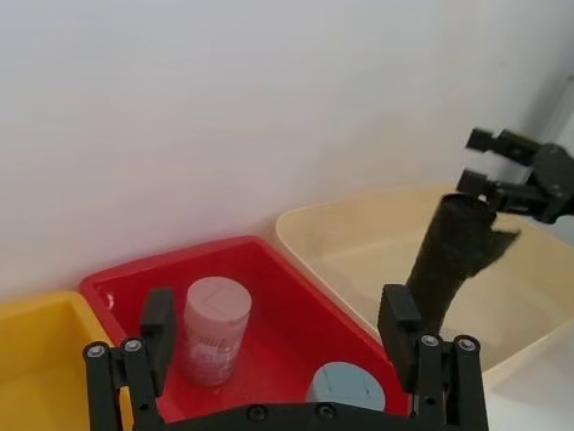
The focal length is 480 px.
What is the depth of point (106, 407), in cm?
14.1
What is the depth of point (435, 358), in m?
0.149
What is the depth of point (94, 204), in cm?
34.6
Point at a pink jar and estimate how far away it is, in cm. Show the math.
Pixel: (219, 305)
Edge pixels: (206, 385), (222, 277)
Apparent size = sqrt((222 - 206)**2 + (385 - 277)**2) = 109 px
Physical size ~ 9.3 cm
Depth = focal length * physical size / apparent size = 480 * 9.3 / 109 = 41.0 cm
